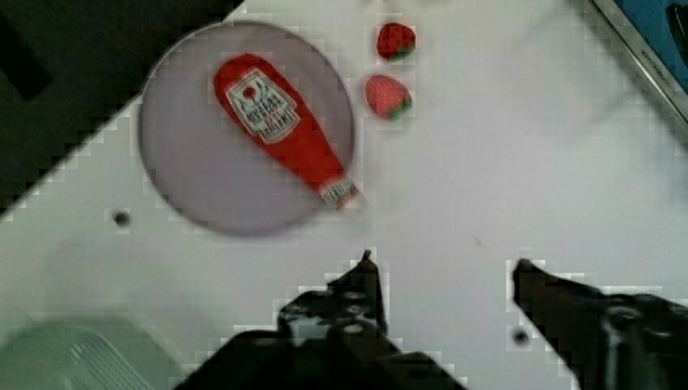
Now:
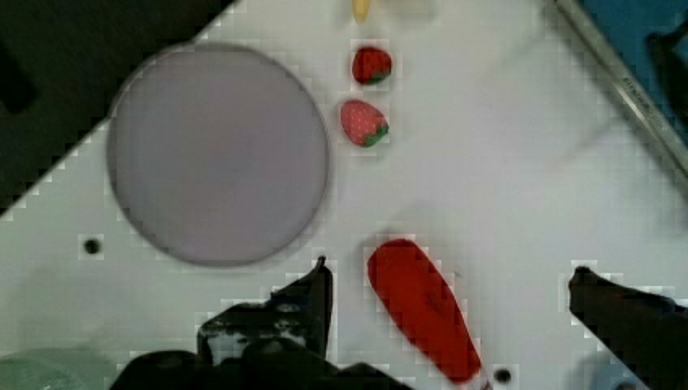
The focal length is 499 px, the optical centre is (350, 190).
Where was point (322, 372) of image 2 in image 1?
on the gripper
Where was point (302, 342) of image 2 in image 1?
on the gripper
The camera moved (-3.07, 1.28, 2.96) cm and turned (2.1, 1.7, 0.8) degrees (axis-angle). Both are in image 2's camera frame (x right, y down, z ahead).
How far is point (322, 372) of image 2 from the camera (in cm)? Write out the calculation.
Match in image 1: it moves with the camera, so can't triangulate
Depth ~ 9.0 cm
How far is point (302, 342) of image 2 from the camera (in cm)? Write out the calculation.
Match in image 1: it moves with the camera, so can't triangulate
Depth ~ 10.7 cm
